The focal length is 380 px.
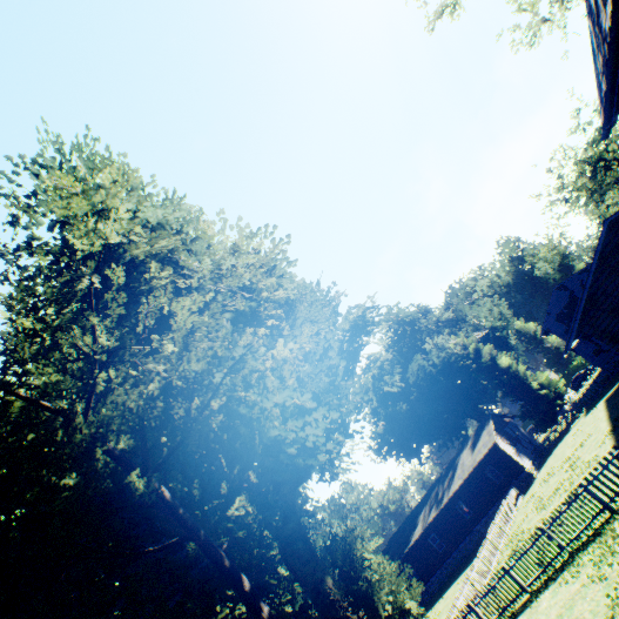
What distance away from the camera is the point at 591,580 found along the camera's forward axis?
10985 millimetres

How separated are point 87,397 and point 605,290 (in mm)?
22664

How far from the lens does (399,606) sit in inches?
790

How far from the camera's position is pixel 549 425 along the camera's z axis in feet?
135

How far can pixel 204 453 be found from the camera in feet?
56.6

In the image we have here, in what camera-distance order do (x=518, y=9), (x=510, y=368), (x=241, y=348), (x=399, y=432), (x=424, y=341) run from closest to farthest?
(x=241, y=348) < (x=518, y=9) < (x=510, y=368) < (x=399, y=432) < (x=424, y=341)

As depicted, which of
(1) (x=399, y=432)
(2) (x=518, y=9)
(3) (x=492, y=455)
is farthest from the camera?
(1) (x=399, y=432)

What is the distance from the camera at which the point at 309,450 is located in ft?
80.4

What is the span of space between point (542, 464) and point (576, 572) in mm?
28138

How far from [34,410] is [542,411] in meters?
45.8

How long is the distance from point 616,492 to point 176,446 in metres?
15.8

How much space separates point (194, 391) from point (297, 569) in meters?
19.4

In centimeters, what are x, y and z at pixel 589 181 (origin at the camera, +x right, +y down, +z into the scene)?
(4031, -1841, 5115)

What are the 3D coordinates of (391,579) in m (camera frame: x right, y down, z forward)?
(4.67, 15.04, 20.84)

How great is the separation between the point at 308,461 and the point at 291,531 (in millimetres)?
10423

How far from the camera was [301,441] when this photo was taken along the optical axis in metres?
17.0

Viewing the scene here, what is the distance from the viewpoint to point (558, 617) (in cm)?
1140

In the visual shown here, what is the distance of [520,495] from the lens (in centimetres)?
3232

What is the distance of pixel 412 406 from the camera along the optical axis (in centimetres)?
5240

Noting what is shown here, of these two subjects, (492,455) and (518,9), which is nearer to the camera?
(518,9)

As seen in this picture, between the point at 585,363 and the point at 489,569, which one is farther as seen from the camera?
the point at 585,363

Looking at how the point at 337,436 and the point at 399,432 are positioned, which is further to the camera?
the point at 399,432

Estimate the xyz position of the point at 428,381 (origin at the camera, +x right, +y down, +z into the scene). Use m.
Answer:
(16.50, 9.82, 50.76)
